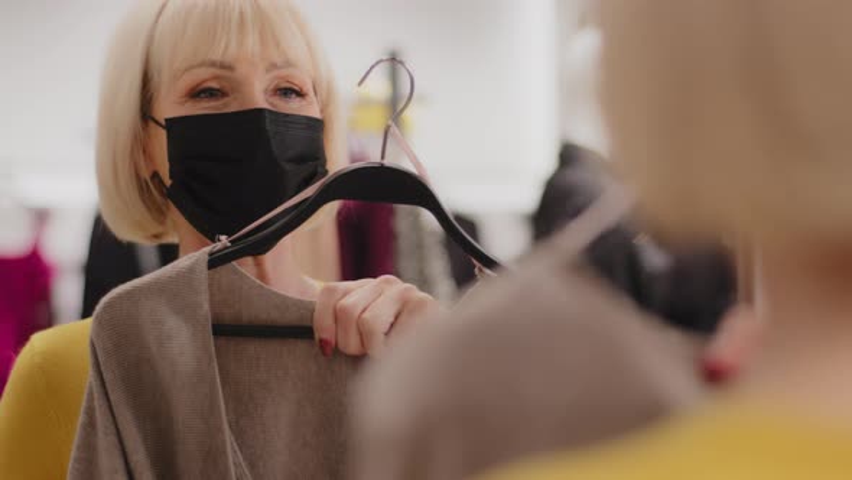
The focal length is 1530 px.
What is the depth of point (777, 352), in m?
0.90
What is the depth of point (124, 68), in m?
1.45
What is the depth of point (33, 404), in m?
1.38
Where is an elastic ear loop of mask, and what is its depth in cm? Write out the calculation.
Position in the image: (155, 174)
Edge pixels: (150, 116), (163, 197)
Span in the image = sqrt((163 - 150)^2 + (197 - 116)^2) = 82 px
Physical span ≈ 8.0 cm
Depth = focal length * physical span / span in the image = 1530 * 8.0 / 82 = 149.3 cm
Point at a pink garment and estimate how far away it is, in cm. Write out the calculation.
Position in the image: (366, 240)
Edge pixels: (364, 203), (367, 276)
Span in the image = sqrt((367 - 364)^2 + (276 - 203)^2) = 73 px
Physical span ≈ 12.4 cm
Depth = focal length * physical span / span in the image = 1530 * 12.4 / 73 = 259.9 cm
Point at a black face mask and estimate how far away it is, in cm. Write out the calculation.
Position in the image: (240, 165)
Edge pixels: (153, 180), (322, 143)
Span in the image = sqrt((322 - 153)^2 + (180 - 143)^2) = 173 px
Physical span ≈ 16.3 cm
Depth = focal length * physical span / span in the image = 1530 * 16.3 / 173 = 144.2 cm
